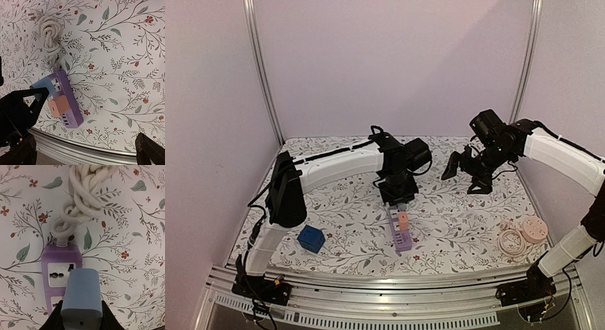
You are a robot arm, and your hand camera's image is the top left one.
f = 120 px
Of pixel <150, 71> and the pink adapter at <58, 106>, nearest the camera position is pixel <150, 71>.
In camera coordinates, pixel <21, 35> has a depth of 0.371 meters.
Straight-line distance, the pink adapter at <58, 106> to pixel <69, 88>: 0.065 meters.
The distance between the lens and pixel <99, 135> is 0.306 meters.
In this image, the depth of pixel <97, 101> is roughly 0.282 meters.
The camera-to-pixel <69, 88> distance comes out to 0.306 meters.
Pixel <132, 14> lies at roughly 0.192 meters from the camera.
